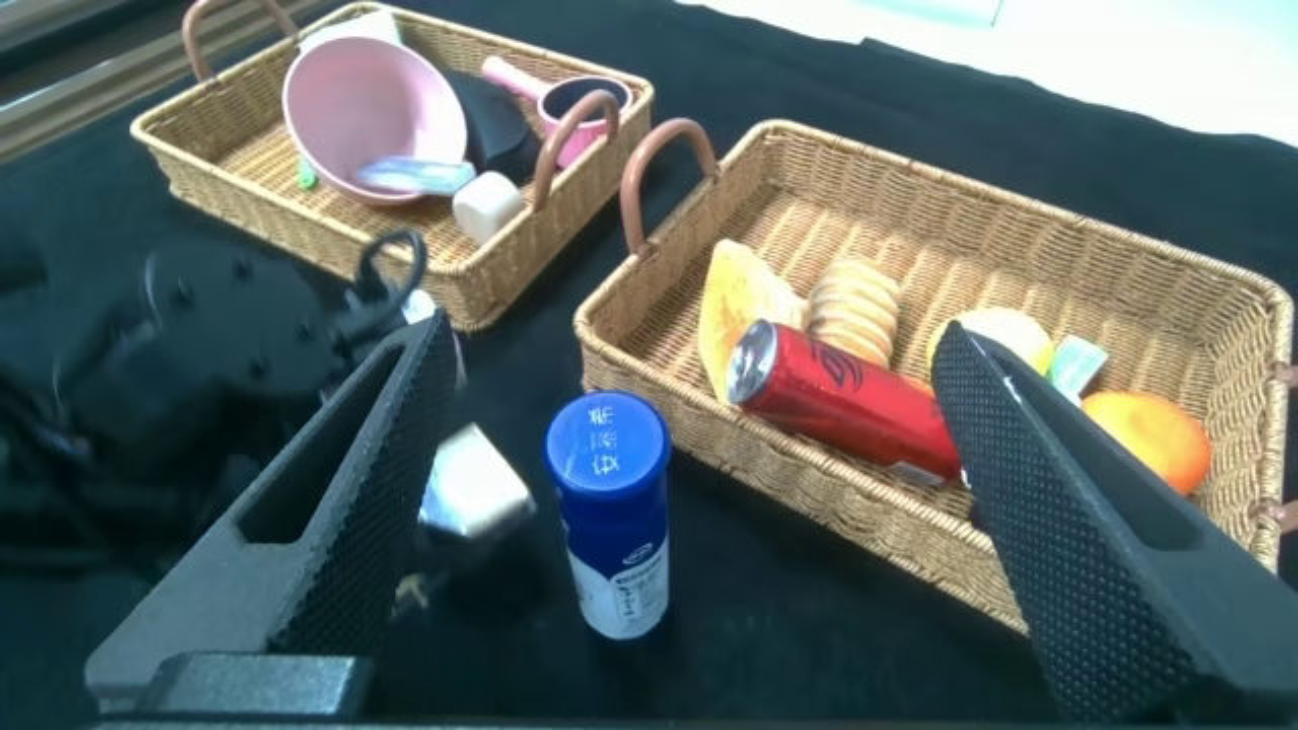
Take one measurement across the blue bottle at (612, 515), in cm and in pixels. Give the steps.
True span ≈ 4.3 cm
Endpoints: (560, 515), (666, 515)
Apparent span = 666 - 560 = 106 px
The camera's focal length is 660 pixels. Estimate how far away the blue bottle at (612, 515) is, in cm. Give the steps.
Distance from the camera = focal length · true span / apparent span = 660 · 4.3 / 106 = 26.8 cm
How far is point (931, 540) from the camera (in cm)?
36.3
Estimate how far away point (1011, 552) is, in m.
0.102
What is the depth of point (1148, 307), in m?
0.504
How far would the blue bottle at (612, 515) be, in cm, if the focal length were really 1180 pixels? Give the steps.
Distance from the camera = focal length · true span / apparent span = 1180 · 4.3 / 106 = 47.9 cm
